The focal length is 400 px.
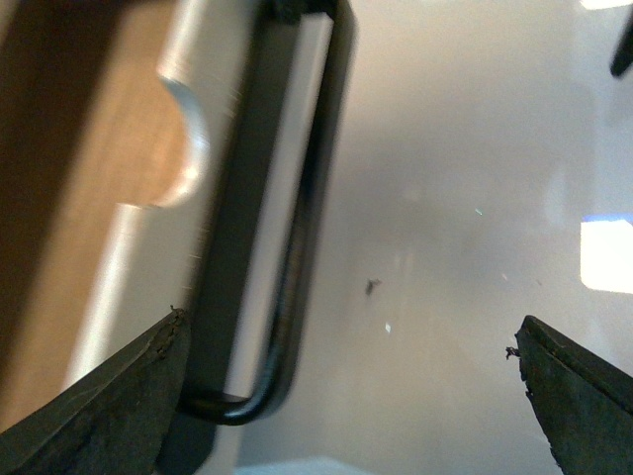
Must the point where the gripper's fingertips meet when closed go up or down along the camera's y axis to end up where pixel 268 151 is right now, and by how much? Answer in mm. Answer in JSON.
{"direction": "up", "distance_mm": 56}

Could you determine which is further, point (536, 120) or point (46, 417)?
point (536, 120)

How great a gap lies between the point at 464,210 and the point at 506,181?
36 mm

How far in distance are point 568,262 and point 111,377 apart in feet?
0.884

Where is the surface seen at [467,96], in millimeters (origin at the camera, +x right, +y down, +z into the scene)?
(124, -120, 320)

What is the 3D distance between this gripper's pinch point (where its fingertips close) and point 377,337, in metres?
0.199

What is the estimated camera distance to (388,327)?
290 mm

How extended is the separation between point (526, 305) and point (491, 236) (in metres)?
0.053

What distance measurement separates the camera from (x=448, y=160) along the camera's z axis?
1.016 ft

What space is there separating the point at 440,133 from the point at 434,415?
0.699 feet

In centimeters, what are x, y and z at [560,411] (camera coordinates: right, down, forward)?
(5.3, 3.6, 8.5)

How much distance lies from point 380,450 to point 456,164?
216mm

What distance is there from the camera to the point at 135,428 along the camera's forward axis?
0.252 ft

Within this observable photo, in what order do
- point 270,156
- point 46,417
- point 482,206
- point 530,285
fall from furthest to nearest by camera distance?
point 482,206 → point 530,285 → point 270,156 → point 46,417

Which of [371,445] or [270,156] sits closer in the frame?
[270,156]

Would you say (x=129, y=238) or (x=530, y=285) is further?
(x=530, y=285)

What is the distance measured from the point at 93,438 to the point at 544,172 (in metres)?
0.302

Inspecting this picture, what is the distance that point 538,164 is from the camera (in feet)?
0.920

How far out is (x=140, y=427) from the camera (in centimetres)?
7.9

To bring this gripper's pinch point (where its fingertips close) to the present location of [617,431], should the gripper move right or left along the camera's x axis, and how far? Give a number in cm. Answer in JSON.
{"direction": "right", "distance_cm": 4.6}

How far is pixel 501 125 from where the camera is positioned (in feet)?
0.987

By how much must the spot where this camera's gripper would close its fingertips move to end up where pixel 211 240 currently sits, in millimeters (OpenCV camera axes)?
(-44, -22, 32)

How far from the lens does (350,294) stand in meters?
0.309

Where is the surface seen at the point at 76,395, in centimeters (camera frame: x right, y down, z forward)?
(-4.3, 2.7, 7.0)

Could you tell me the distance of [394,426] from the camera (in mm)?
269

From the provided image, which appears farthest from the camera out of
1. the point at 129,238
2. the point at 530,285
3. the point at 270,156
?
the point at 530,285

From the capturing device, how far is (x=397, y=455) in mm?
263
